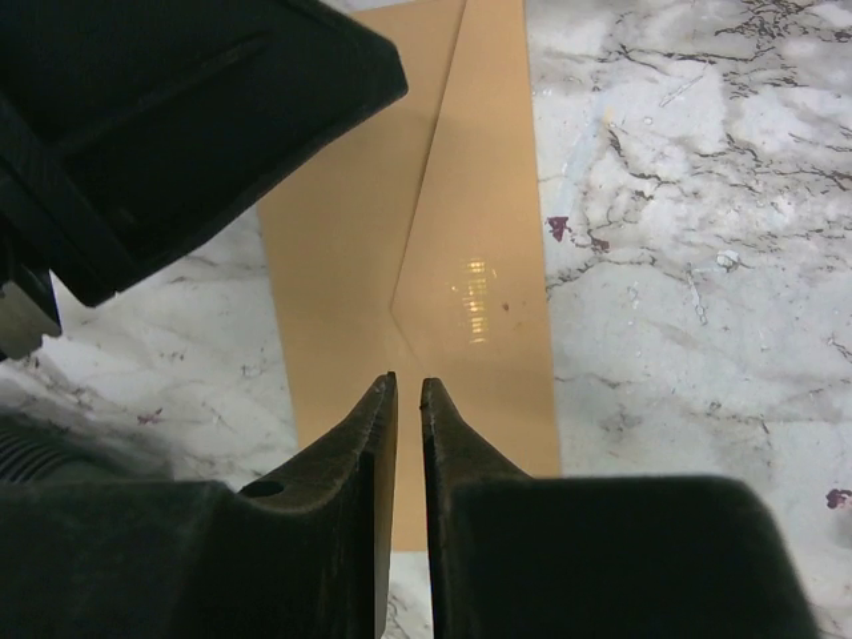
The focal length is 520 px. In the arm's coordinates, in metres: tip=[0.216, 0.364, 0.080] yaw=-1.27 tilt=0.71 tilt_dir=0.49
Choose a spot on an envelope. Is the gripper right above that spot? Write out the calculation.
Envelope: at (404, 236)
Going straight down, the gripper lands at: (441, 345)
Gap right in the image: about -0.014 m
Gap up in the image: about 0.043 m
Image right, in the arm's axes = (cos(yaw), sin(yaw)) = (cos(-1.27), sin(-1.27)) = (0.296, -0.955)
Image up, in the arm's axes = (-sin(yaw), cos(yaw)) = (0.955, 0.296)
Move = gap right * image right + gap up * image up = -0.014 * (0.296, -0.955) + 0.043 * (0.955, 0.296) = (0.037, 0.026) m
Target = tip + move = (0.216, 0.364) + (0.037, 0.026) = (0.253, 0.390) m
Distance to move = sqrt(0.037^2 + 0.026^2) = 0.045 m
Lined up (within 0.02 m)? 0.045 >= 0.02, so no
